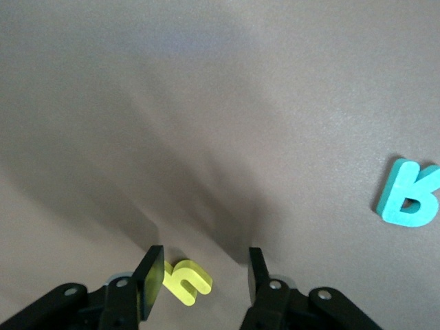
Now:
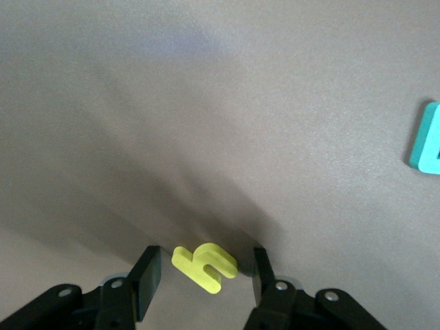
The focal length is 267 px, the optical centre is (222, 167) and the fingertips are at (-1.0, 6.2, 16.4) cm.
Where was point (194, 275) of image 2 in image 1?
[172, 287]
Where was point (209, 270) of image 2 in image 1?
[185, 284]
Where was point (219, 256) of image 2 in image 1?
[195, 273]
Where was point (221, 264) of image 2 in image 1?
[196, 281]
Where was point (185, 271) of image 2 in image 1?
[165, 283]
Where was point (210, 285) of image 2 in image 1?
[186, 298]
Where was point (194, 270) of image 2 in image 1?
[172, 283]
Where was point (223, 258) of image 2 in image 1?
[198, 275]
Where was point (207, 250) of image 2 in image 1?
[185, 267]
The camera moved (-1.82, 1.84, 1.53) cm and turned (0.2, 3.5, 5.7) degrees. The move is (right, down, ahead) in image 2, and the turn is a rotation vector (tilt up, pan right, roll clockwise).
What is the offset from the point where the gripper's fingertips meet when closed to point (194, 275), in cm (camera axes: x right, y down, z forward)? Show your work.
Match in image 1: (172, 287)
Lens distortion: small
Corrected for the turn = (172, 287) rotated by (-0.2, -3.5, -5.7) degrees = (167, 295)
Shift in x = 167 - 194 = -27 px
Pixels from centre = 167 - 222 = -55 px
Depth = (focal length × move right - pixels from centre × move ahead) / shift = (267 × (-1.82) - (-55) × 1.53) / (-27) = (-485.94 - (-84.15)) / (-27) = -401.79 / (-27) = 14.9 cm
Right of the camera = (x - centre x) × depth / focal length = (194 - 222) × 14.9 / 267 = -1.6 cm
Down from the camera = (y - centre y) × depth / focal length = (275 - 167) × 14.9 / 267 = 6.0 cm
From the fingertips = (right, down, depth) - fingertips = (-1.6, 6.0, 14.9) - (-1.0, 6.2, 16.4) = (-0.6, -0.2, -1.5) cm
Is that point where the fingertips would close? yes
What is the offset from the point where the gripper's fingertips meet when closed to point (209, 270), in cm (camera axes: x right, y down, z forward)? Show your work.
Match in image 1: (185, 284)
Lens distortion: small
Corrected for the turn = (185, 284) rotated by (-0.2, -3.5, -5.7) degrees = (180, 290)
Shift in x = 180 - 209 = -29 px
Pixels from centre = 180 - 222 = -42 px
Depth = (focal length × move right - pixels from centre × move ahead) / shift = (267 × (-1.82) - (-42) × 1.53) / (-29) = (-485.94 - (-64.26)) / (-29) = -421.68 / (-29) = 14.5 cm
Right of the camera = (x - centre x) × depth / focal length = (209 - 222) × 14.5 / 267 = -0.7 cm
Down from the camera = (y - centre y) × depth / focal length = (270 - 167) × 14.5 / 267 = 5.6 cm
From the fingertips = (right, down, depth) - fingertips = (-0.7, 5.6, 14.5) - (-1.0, 6.2, 16.4) = (0.3, -0.6, -1.9) cm
Is that point where the fingertips would close? yes
